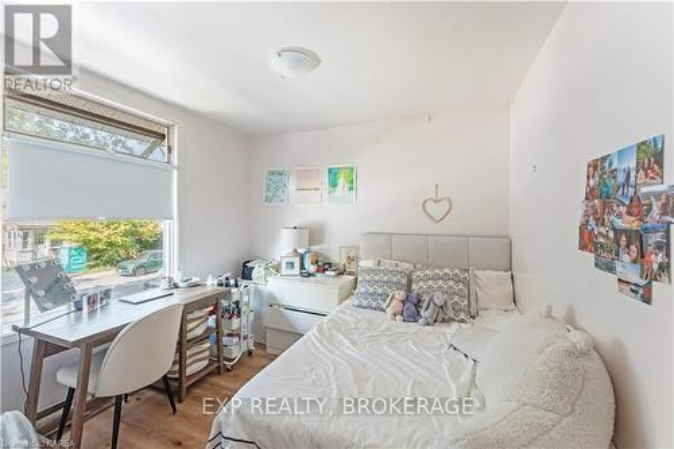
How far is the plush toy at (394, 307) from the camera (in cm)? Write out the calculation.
Edges: (397, 289), (392, 320)
Real size ≈ 25.5 cm
Size in the image = √((397 - 392)² + (320 - 289)²) = 31 px
Focal length ≈ 280 px
Distance from the camera = focal length · real size / size in the image = 280 · 25.5 / 31 = 230.3 cm
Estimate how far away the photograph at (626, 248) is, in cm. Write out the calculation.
Edges: (628, 228), (628, 262)
Real size ≈ 10.7 cm
Size in the image = 262 - 228 = 34 px
Distance from the camera = focal length · real size / size in the image = 280 · 10.7 / 34 = 88.1 cm
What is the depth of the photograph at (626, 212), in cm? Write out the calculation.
Edges: (633, 195), (632, 229)
Real size ≈ 10.8 cm
Size in the image = √((633 - 632)² + (229 - 195)²) = 34 px
Distance from the camera = focal length · real size / size in the image = 280 · 10.8 / 34 = 88.9 cm
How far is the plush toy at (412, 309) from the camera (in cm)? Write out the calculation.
Edges: (411, 292), (411, 322)
Real size ≈ 23.8 cm
Size in the image = 322 - 292 = 30 px
Distance from the camera = focal length · real size / size in the image = 280 · 23.8 / 30 = 222.1 cm
